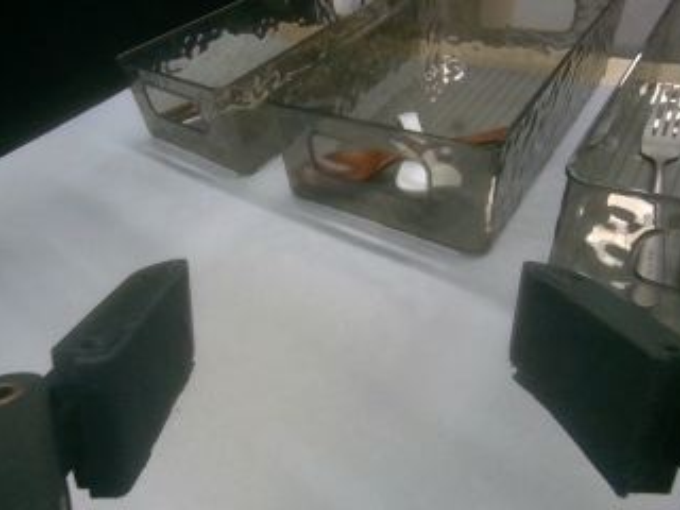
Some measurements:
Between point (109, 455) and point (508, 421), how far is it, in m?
That's roughly 0.185 meters.

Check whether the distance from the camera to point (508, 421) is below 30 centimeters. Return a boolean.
true

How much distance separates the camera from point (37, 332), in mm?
I'd say 280 millimeters.

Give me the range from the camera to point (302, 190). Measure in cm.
33.3 centimeters, roughly.

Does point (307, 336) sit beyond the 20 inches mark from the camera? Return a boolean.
false

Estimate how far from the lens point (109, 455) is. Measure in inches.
2.5 inches.

